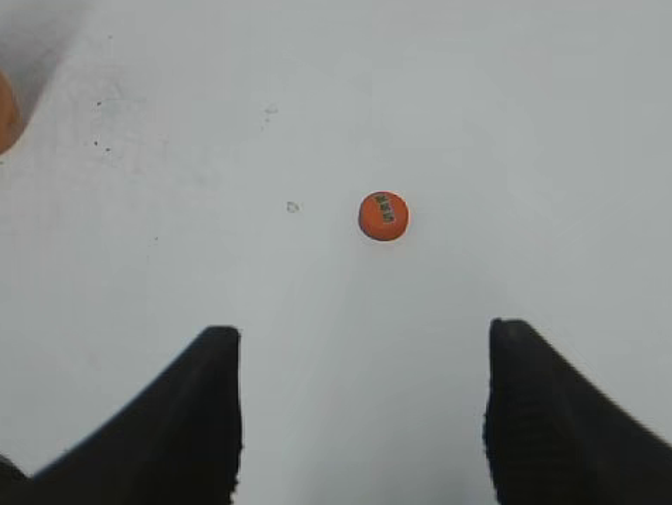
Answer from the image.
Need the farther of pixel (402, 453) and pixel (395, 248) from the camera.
Pixel (395, 248).
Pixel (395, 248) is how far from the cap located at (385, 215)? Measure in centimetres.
Approx. 2.1 cm.
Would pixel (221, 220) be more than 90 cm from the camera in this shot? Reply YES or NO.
NO.
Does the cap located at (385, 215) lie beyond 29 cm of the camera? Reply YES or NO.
YES.
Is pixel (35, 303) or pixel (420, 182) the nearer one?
Pixel (35, 303).
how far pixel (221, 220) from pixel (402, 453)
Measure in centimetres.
Approx. 16.9 cm.
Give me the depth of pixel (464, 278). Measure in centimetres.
Approx. 39.1 cm.
